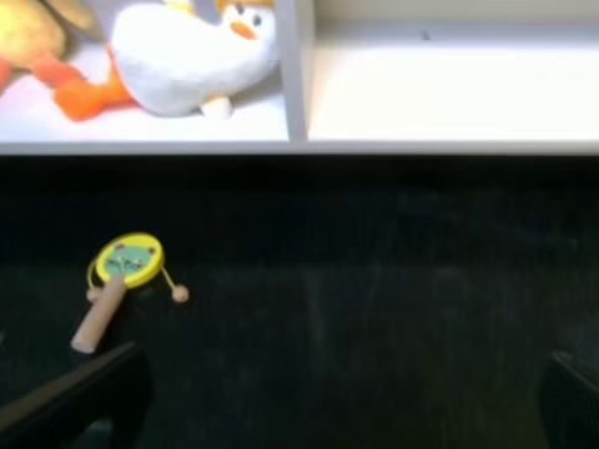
If this photo were rotated 180 degrees, would the yellow plush duck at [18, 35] end up right of centre? -> yes
If the image were displayed upside down on a monitor, which of the yellow plush duck or the wooden handle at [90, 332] would a viewer see further down the screen? -> the yellow plush duck
After flipping this image so top swaps with bottom, is the yellow plush duck on the right or left? -> left
Compared with the yellow plush duck, does the wooden handle have more room between it and the photo's bottom edge? -> no
Swinging the camera to the left, is the wooden handle lost from view earlier or later than the middle of the current shot? -> later
